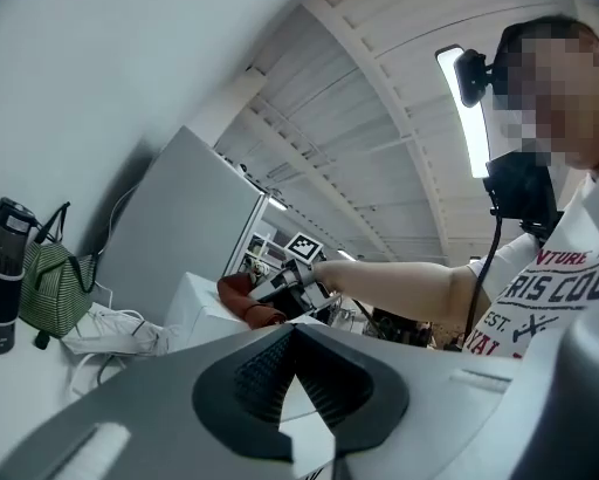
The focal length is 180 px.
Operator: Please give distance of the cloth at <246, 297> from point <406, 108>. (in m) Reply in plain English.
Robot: Straight line: 2.05m.
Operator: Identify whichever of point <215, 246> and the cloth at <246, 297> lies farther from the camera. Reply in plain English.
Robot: I'd go with point <215, 246>.
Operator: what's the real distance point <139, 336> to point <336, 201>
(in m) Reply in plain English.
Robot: Roughly 3.05m in a straight line.
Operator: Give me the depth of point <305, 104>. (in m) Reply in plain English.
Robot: It's about 1.71m away.
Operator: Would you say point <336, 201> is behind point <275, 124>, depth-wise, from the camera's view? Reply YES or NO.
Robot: YES
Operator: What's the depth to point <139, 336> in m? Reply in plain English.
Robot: Roughly 0.36m from the viewpoint.
